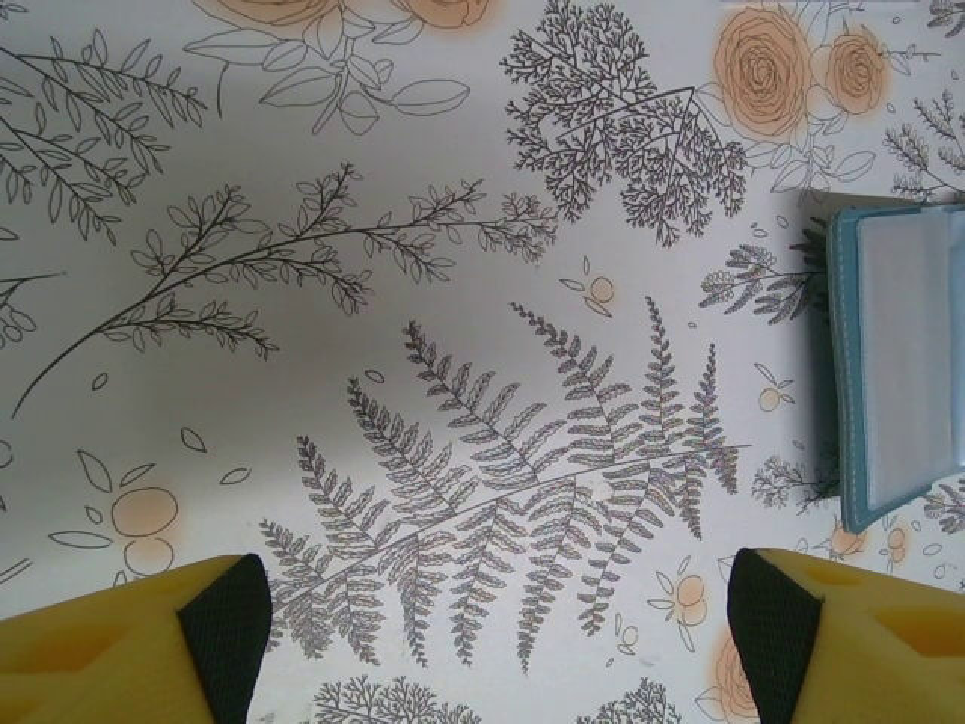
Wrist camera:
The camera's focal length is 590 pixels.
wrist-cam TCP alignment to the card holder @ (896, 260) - Right: 13.5cm, up: 1.8cm.
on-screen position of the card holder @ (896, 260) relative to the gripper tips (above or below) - Above.
